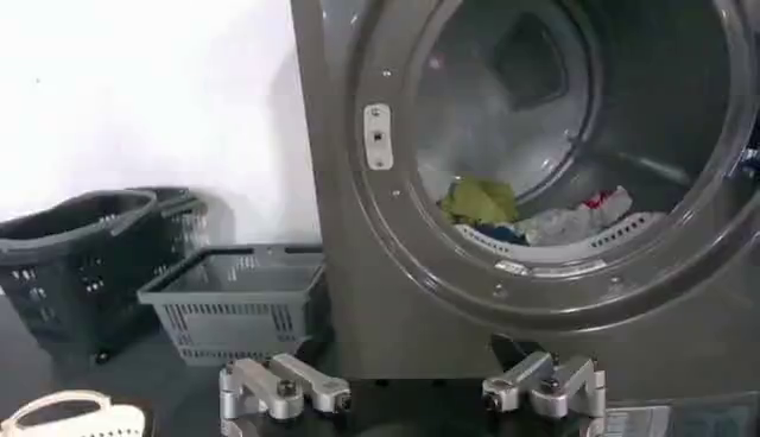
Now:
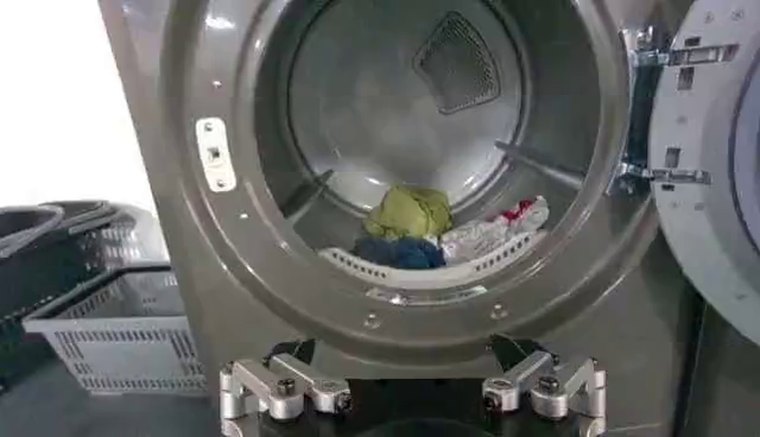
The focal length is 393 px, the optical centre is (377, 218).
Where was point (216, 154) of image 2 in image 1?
[378, 137]
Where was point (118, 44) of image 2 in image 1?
[306, 38]
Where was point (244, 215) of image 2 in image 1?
[396, 192]
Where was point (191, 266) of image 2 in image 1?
[346, 240]
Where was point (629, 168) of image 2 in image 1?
[754, 153]
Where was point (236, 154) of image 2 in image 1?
[397, 138]
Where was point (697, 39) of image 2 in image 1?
out of view
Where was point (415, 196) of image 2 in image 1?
[483, 187]
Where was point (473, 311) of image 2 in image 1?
[591, 283]
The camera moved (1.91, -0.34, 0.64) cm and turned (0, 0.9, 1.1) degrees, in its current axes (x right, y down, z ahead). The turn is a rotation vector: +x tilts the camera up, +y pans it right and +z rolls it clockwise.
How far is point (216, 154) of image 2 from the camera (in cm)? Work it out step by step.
In image 1: (378, 137)
Lens distortion: small
With the camera's turn undone = (378, 137) rotated by (0, -0.9, -1.1) degrees = (370, 137)
Disparity in x = 370 - 216 = 154 px
Pixels from centre = 370 - 377 = -7 px
Depth = (focal length * move right - pixels from centre * move ahead) / disparity = (393 * 1.91 - (-7) * 0.64) / 154 = (750.63 - (-4.48)) / 154 = 755.11 / 154 = 4.9 cm
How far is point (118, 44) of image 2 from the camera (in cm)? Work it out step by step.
In image 1: (306, 38)
Lens distortion: small
With the camera's turn undone = (306, 38) rotated by (0, -0.9, -1.1) degrees = (296, 39)
Disparity in x = 296 - 118 = 178 px
Pixels from centre = 296 - 377 = -81 px
Depth = (focal length * move right - pixels from centre * move ahead) / disparity = (393 * 1.91 - (-81) * 0.64) / 178 = (750.63 - (-51.84)) / 178 = 802.47 / 178 = 4.5 cm
